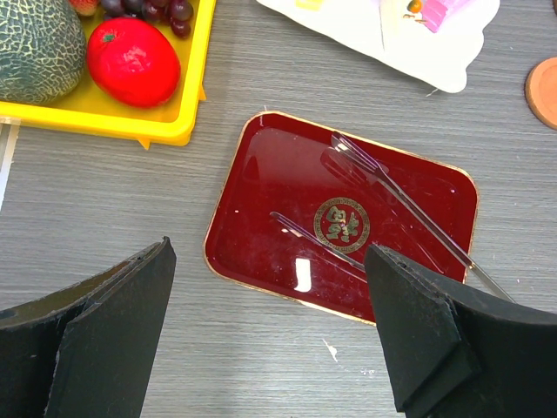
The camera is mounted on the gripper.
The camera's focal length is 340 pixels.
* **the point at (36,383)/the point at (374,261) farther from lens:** The point at (374,261)
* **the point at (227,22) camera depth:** 37.3 centimetres
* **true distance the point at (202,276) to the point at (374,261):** 21.6 centimetres
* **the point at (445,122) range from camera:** 36.4 centimetres
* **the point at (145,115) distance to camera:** 34.0 centimetres
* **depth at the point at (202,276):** 31.9 centimetres
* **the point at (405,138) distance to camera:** 35.8 centimetres
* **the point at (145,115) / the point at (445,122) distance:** 31.2 centimetres
